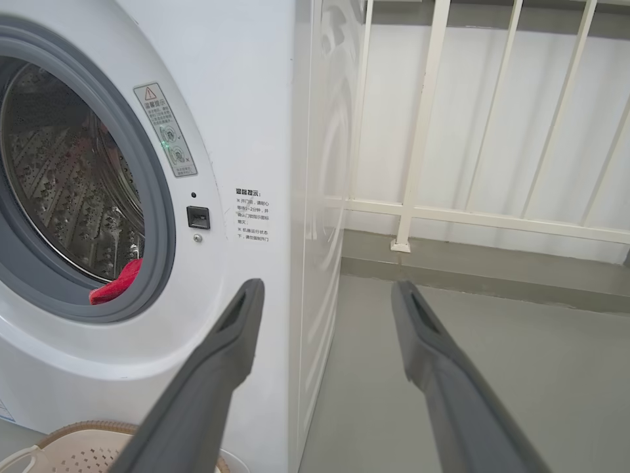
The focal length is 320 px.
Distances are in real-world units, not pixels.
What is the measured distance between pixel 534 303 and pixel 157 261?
1.21 m

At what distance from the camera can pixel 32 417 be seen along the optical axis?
53.0 cm

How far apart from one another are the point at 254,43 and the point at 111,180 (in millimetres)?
701

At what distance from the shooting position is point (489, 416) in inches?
2.32

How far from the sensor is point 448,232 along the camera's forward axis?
1341 mm

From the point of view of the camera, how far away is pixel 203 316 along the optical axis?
369 mm

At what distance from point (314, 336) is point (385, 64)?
1.00 meters

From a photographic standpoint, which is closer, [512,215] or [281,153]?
[281,153]

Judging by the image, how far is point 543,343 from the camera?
894mm

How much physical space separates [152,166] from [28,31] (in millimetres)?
161

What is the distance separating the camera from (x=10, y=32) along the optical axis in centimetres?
29.7

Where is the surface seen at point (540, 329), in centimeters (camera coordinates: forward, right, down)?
(95.8, 70.2, 28.8)

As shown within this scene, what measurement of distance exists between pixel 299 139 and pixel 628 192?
1.45 metres

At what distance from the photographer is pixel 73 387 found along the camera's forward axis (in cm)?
45.5

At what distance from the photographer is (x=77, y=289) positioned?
1.505ft

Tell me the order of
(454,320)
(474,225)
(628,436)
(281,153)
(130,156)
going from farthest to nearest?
(474,225) → (454,320) → (628,436) → (130,156) → (281,153)

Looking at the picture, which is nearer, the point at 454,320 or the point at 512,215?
the point at 454,320

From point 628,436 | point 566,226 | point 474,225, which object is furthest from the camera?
point 474,225

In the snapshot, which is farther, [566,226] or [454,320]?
[566,226]

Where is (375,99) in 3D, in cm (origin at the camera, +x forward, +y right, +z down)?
(117.3, 21.3, -48.4)

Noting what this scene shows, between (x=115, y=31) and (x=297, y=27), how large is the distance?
0.525 feet

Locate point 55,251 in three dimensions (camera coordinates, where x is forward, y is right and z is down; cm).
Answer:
(50.7, -41.5, 2.3)

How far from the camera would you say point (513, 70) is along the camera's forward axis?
1062 mm
